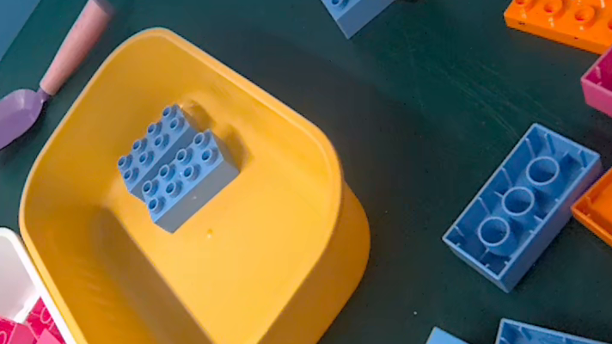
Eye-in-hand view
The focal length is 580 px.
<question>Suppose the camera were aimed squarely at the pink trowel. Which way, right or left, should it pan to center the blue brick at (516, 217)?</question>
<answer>right</answer>
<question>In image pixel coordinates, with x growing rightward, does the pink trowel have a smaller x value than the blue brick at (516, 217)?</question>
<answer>yes</answer>
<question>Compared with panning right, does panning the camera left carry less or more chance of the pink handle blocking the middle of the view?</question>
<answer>more</answer>
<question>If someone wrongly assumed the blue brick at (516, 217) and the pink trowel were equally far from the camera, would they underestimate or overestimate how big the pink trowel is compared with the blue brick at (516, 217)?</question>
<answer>underestimate</answer>
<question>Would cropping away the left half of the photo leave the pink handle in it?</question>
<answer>no</answer>
